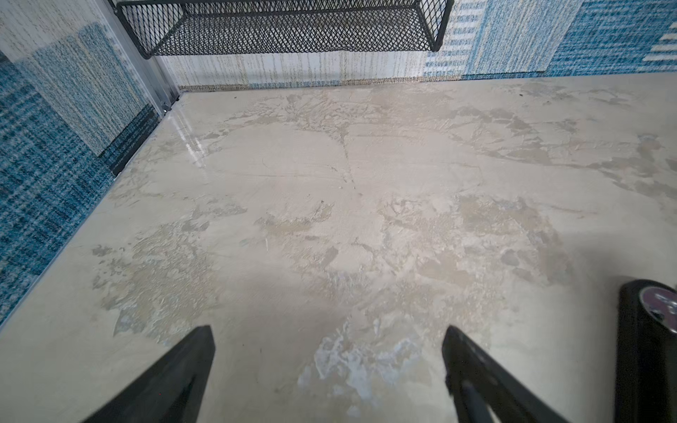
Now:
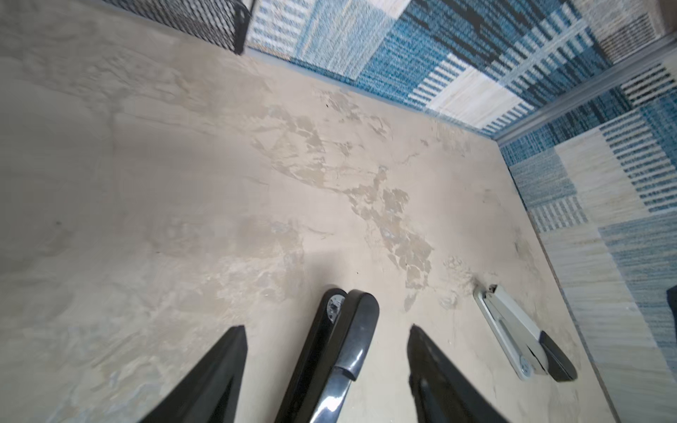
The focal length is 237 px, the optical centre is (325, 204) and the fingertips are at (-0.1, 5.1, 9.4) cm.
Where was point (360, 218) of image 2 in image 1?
[637, 194]
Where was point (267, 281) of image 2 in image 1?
[514, 259]
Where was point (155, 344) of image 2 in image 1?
[406, 303]
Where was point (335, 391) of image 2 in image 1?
out of view
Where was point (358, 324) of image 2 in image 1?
out of view
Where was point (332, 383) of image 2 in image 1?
out of view
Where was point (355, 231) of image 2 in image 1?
[637, 210]
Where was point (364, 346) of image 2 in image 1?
out of view
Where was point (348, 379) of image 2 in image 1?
out of view
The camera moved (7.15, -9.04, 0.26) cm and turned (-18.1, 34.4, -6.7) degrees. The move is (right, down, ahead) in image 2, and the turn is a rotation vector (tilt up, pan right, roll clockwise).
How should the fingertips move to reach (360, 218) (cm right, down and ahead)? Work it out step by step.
Match in image 1: (637, 194)
Lens distortion: small
Corrected for the turn = (637, 194) rotated by (18.1, -34.4, 6.7) degrees = (411, 151)
Parallax in y = 151 - 218 = -67 px
Pixels from centre = 151 - 204 = -53 px
Depth = (focal length * move down - pixels from centre * move ahead) / parallax = (237 * (-9.04) - (-53) * 0.26) / (-67) = (-2142.48 - (-13.78)) / (-67) = -2128.7 / (-67) = 31.8 cm
Right of the camera = (x - centre x) * depth / focal length = (360 - 325) * 31.8 / 237 = 4.7 cm
Down from the camera = (y - centre y) * depth / focal length = (218 - 204) * 31.8 / 237 = 1.9 cm
From the fingertips = (right, down, depth) - fingertips = (4.7, 1.9, 31.8) - (-0.1, 5.1, 9.4) = (4.8, -3.2, 22.4) cm
Between the fingers? no
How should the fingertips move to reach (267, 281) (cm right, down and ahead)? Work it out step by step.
Match in image 1: (514, 259)
Lens distortion: small
Corrected for the turn = (514, 259) rotated by (18.1, -34.4, 6.7) degrees = (338, 187)
Parallax in y = 187 - 281 = -94 px
Pixels from centre = 187 - 204 = -17 px
Depth = (focal length * move down - pixels from centre * move ahead) / parallax = (237 * (-9.04) - (-17) * 0.26) / (-94) = (-2142.48 - (-4.42)) / (-94) = -2138.06 / (-94) = 22.7 cm
Right of the camera ≈ -5.6 cm
Down from the camera ≈ 6.9 cm
From the fingertips = (right, down, depth) - fingertips = (-5.6, 6.9, 22.7) - (-0.1, 5.1, 9.4) = (-5.5, 1.8, 13.3) cm
Between the fingers? no
